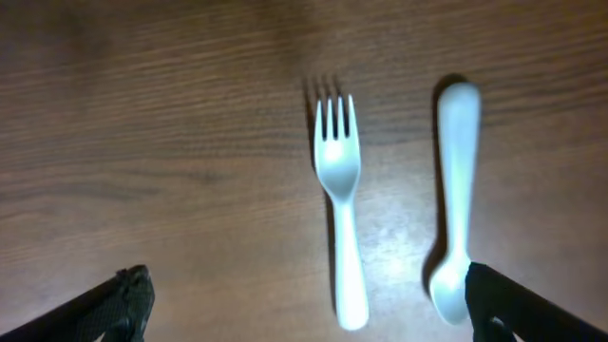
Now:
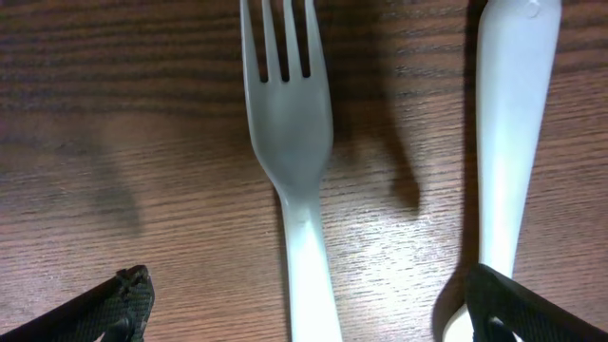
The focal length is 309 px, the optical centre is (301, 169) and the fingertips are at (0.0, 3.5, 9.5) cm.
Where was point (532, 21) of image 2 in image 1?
[464, 106]
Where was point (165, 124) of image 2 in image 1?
[265, 162]
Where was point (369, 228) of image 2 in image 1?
[381, 219]
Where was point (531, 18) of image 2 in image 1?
[463, 104]
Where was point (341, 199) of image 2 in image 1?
[364, 201]
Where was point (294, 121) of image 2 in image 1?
[340, 160]
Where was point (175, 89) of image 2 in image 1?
[272, 144]
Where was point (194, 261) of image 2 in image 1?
[275, 243]
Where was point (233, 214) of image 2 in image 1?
[301, 213]
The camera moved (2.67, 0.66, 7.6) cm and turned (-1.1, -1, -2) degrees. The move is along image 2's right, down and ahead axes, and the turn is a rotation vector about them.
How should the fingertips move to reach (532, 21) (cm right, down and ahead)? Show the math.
Same point in image 1: (464, 106)
Lens distortion: small
Without the rotation = (464, 106) rotated by (1.1, 1, 2) degrees = (474, 105)
Disparity in y = 105 - 21 = 84 px
Pixels from centre = 105 - 169 = -64 px
Depth = (focal length * move down - pixels from centre * move ahead) / disparity = (309 * 0.66 - (-64) * 7.6) / 84 = (203.94 - (-486.4)) / 84 = 690.34 / 84 = 8.2 cm
Right of the camera = (x - centre x) * depth / focal length = (532 - 301) * 8.2 / 309 = 6.1 cm
Down from the camera = (y - centre y) * depth / focal length = (21 - 169) * 8.2 / 309 = -3.9 cm
Offset = (right, down, depth) - fingertips = (6.1, -3.9, 8.2) - (0.0, 3.5, 9.5) = (6.1, -7.4, -1.3) cm
Is that point where the fingertips would close? no
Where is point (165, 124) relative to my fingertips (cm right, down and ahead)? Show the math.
Same point in image 1: (265, 162)
Lens distortion: small
Without the rotation = (265, 162) rotated by (1.1, 1, 2) degrees = (271, 155)
Disparity in x = 271 - 165 = 106 px
Pixels from centre = 271 - 301 = -30 px
Depth = (focal length * move right - pixels from centre * move ahead) / disparity = (309 * 2.67 - (-30) * 7.6) / 106 = (825.03 - (-228)) / 106 = 1053.03 / 106 = 9.9 cm
Right of the camera = (x - centre x) * depth / focal length = (165 - 301) * 9.9 / 309 = -4.4 cm
Down from the camera = (y - centre y) * depth / focal length = (124 - 169) * 9.9 / 309 = -1.4 cm
Offset = (right, down, depth) - fingertips = (-4.4, -1.4, 9.9) - (0.0, 3.5, 9.5) = (-4.4, -4.9, 0.4) cm
Is that point where the fingertips would close? no
